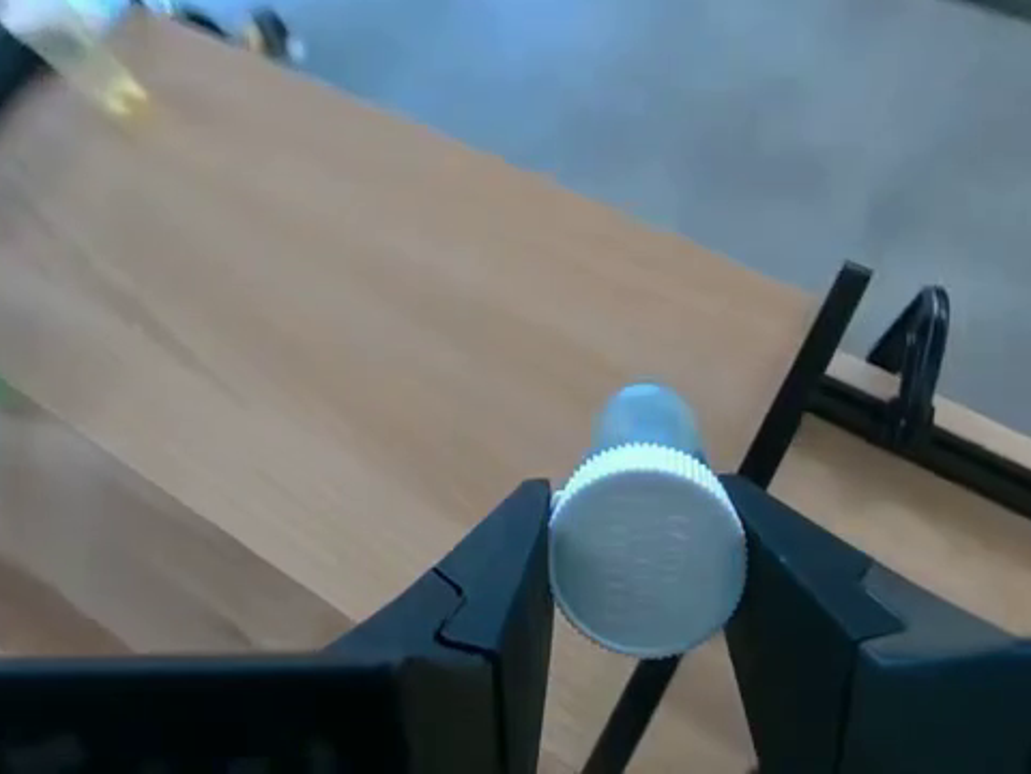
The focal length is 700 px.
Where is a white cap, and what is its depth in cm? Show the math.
Pixel: (649, 545)
Edge pixels: (647, 443), (647, 656)
Span in pixels = 656 - 443 = 213 px
True span ≈ 2.7 cm
Depth = focal length × true span / span in pixels = 700 × 2.7 / 213 = 8.9 cm
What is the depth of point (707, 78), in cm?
148.1
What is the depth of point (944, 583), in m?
0.371
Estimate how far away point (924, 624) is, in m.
0.062
